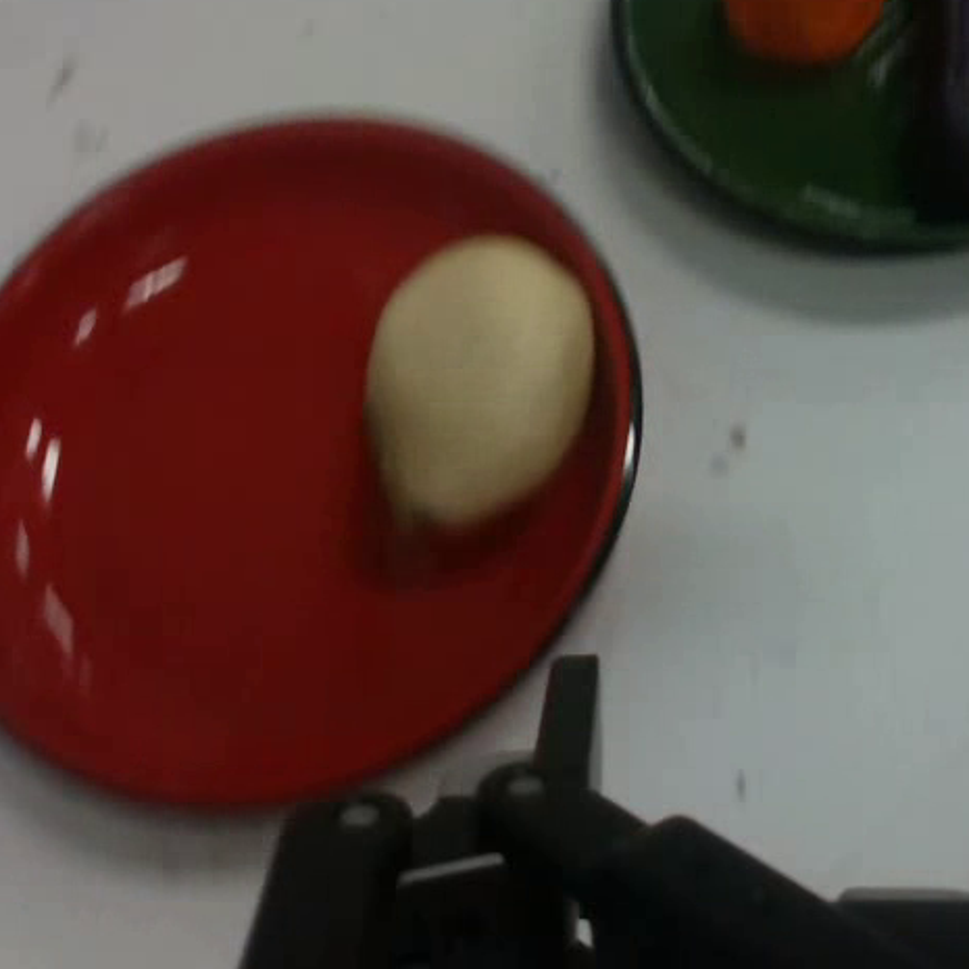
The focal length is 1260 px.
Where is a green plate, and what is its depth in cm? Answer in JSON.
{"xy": [799, 144], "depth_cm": 48.2}
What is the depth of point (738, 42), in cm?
50.4
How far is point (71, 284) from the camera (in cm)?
46.6
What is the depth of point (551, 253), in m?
0.44
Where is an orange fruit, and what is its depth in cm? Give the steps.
Position in the image: (794, 15)
Opposite edges: (728, 16), (880, 16)
Span in the image = 880 - 728 = 152 px
Real span ~ 6.0 cm
Depth = focal length * real span / span in the image = 1260 * 6.0 / 152 = 49.7 cm
